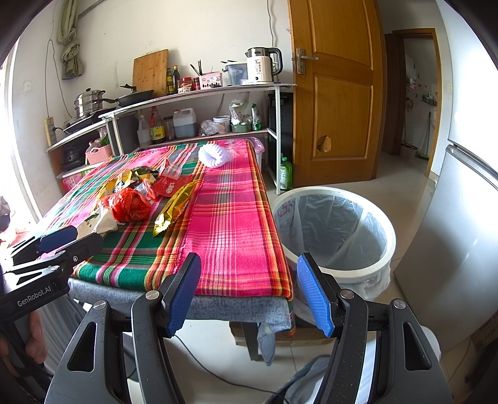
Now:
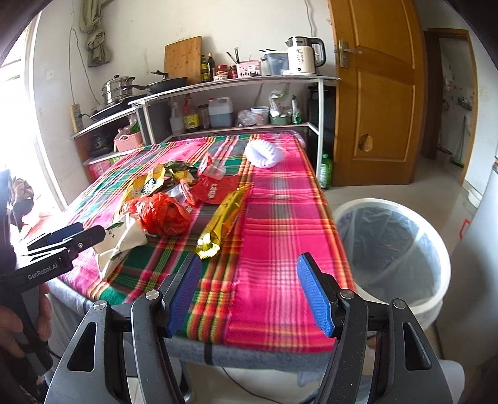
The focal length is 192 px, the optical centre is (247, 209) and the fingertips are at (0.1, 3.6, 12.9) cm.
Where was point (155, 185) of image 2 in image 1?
[123, 186]
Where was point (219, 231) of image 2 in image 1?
[171, 212]
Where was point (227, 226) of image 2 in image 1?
[177, 209]
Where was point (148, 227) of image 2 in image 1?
[118, 216]
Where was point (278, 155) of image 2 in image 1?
[226, 155]
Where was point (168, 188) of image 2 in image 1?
[134, 186]
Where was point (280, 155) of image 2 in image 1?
[228, 156]
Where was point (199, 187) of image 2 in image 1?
[159, 185]
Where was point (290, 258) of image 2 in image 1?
[226, 229]
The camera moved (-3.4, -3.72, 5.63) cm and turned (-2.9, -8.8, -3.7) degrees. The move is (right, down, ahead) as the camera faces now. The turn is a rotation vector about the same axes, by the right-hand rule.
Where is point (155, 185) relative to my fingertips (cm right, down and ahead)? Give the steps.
Same point in image 1: (123, 186)
Lens distortion: too large to triangulate
Depth by eye ≈ 30.2 cm
Right of the camera ≈ -16.0 cm
Down from the camera ≈ -4.1 cm
Offset = (right, down, depth) - fingertips = (-16.0, -4.1, 30.2) - (0.1, 3.6, 12.9) = (-16.1, -7.7, 17.3) cm
Between the fingers? no
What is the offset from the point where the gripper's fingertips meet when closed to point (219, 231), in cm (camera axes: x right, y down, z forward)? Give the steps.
Same point in image 1: (171, 212)
Lens distortion: small
Without the rotation = (171, 212) rotated by (2.9, 8.8, 3.7) degrees = (204, 199)
Parallax in y = 199 - 231 = -32 px
Pixels from centre = 199 - 209 = -10 px
Depth = (focal length × move down - pixels from centre × move ahead) / parallax = (192 × (-3.72) - (-10) × 5.63) / (-32) = (-714.24 - (-56.3)) / (-32) = -657.94 / (-32) = 20.6 cm
Right of the camera = (x - centre x) × depth / focal length = (219 - 247) × 20.6 / 192 = -3.0 cm
Down from the camera = (y - centre y) × depth / focal length = (231 - 209) × 20.6 / 192 = 2.4 cm
Offset = (right, down, depth) - fingertips = (-3.0, 2.4, 20.6) - (0.1, 3.6, 12.9) = (-3.1, -1.2, 7.7) cm
Between the fingers? no
